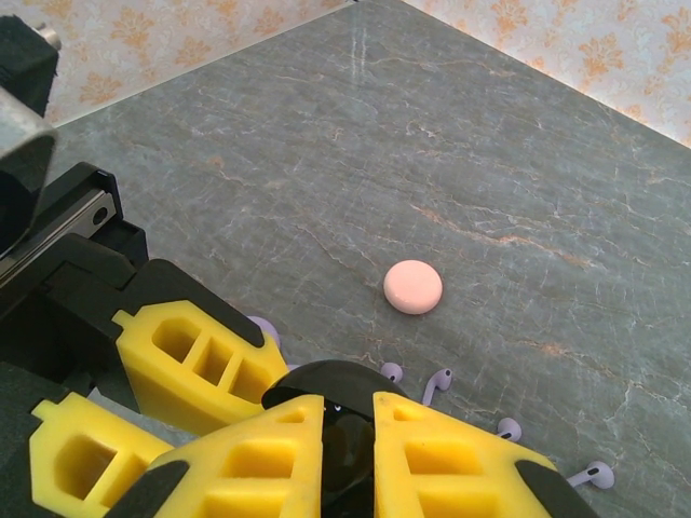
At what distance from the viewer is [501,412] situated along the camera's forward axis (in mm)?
315

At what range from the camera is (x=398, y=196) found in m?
0.438

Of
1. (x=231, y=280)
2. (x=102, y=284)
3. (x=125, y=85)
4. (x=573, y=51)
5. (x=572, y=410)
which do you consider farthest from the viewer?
(x=125, y=85)

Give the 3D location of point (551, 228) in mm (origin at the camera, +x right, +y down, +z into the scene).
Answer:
(200, -27, 418)

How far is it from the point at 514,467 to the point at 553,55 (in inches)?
25.72

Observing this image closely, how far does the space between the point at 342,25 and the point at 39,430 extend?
67.6cm

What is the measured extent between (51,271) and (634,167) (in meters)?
0.548

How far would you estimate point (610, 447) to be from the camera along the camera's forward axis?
30.3 centimetres

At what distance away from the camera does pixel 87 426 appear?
89mm

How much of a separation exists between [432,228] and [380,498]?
0.370 m

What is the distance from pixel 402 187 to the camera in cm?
44.6

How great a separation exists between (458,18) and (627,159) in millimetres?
347

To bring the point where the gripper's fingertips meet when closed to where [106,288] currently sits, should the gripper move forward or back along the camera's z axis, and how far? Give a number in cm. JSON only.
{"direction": "forward", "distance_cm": 1.8}

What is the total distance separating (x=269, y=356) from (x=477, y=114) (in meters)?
0.482

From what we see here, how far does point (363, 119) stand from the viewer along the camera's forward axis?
0.509 m

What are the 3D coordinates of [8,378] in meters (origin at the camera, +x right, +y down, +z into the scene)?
(-0.071, 0.026, 0.087)

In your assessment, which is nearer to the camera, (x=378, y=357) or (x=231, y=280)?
(x=378, y=357)

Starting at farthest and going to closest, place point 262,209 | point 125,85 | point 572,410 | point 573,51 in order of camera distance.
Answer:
point 125,85, point 573,51, point 262,209, point 572,410

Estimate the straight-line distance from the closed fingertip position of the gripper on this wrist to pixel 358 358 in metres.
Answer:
0.248

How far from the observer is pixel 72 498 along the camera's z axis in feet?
0.260

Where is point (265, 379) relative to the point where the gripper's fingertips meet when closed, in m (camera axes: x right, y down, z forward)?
(-0.024, 0.000, 0.026)

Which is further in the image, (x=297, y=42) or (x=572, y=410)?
(x=297, y=42)

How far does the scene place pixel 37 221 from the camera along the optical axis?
0.380ft

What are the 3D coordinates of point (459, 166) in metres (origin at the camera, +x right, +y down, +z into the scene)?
(0.121, -0.098, 0.465)

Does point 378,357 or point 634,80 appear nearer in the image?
point 378,357

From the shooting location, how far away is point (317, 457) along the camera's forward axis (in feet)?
0.214

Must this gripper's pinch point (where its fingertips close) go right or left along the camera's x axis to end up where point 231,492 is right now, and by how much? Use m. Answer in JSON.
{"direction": "left", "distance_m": 0.017}
